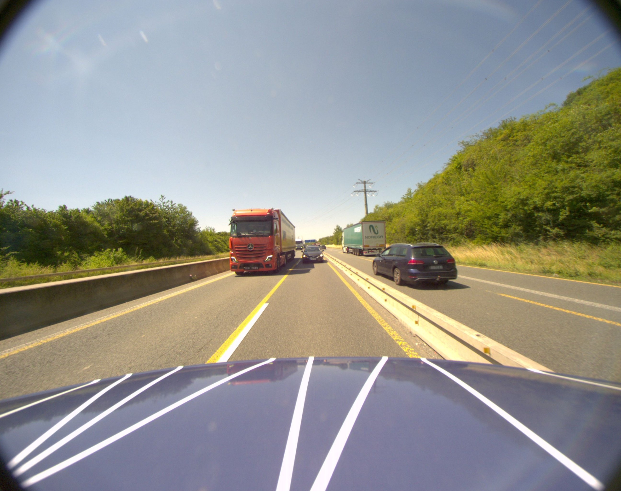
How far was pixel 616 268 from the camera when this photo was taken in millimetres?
8030

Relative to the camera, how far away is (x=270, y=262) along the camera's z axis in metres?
11.6

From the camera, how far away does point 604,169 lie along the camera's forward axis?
9757 millimetres

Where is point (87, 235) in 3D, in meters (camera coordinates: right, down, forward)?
(-31.81, -1.71, 30.89)

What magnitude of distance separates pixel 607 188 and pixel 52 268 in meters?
39.9

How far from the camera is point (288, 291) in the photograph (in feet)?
26.2

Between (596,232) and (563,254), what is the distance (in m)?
1.43

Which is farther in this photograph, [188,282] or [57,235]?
[57,235]

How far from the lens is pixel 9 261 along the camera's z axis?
20.0 m

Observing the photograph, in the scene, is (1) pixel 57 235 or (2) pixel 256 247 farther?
(1) pixel 57 235

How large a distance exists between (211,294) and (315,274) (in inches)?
227

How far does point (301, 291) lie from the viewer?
7.89 m

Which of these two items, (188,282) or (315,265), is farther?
(315,265)

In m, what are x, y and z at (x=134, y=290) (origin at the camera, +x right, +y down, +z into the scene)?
(-6.13, 1.46, 7.55)

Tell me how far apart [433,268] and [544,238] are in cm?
1184

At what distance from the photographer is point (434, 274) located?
17.4 feet

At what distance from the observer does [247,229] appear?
13591mm

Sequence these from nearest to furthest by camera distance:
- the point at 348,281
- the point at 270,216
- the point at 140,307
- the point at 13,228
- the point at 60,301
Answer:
the point at 60,301 < the point at 140,307 < the point at 348,281 < the point at 270,216 < the point at 13,228

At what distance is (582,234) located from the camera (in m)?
10.5

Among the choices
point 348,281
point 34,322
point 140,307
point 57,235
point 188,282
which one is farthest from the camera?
point 57,235

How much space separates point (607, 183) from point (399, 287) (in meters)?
9.92

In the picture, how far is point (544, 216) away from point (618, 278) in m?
5.91

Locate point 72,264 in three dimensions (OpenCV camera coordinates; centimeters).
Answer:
(-2759, 192, 2513)
